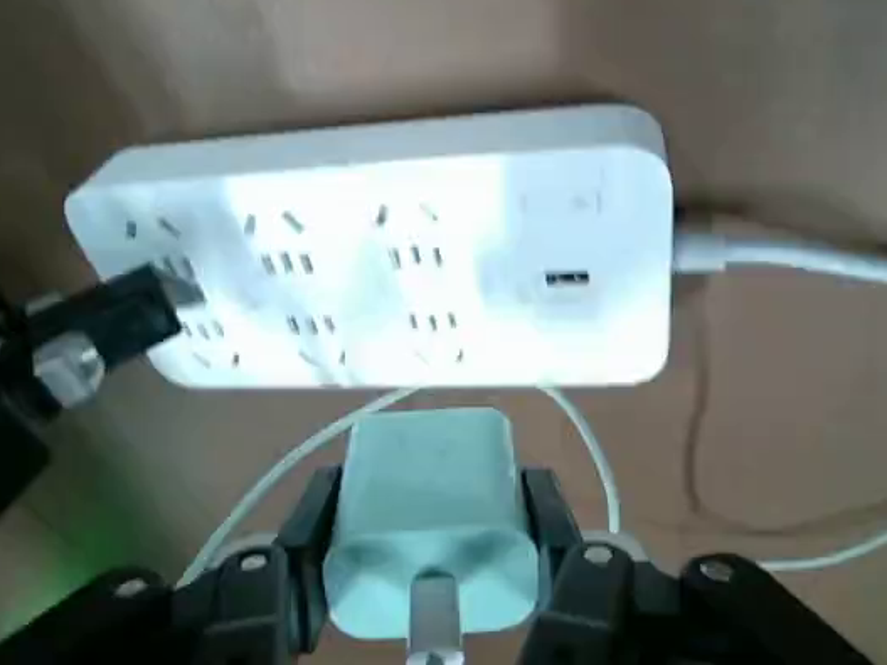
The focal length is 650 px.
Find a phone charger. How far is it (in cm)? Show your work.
Location: (426, 522)
Endpoints: (334, 530), (526, 515)
Span in the image = sqrt((526 - 334)**2 + (530 - 515)**2) = 193 px
Real span ~ 3.9 cm
Distance = focal length * real span / span in the image = 650 * 3.9 / 193 = 13.1 cm
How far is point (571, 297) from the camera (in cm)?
19.4
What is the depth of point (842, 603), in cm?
33.6
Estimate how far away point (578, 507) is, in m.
0.31
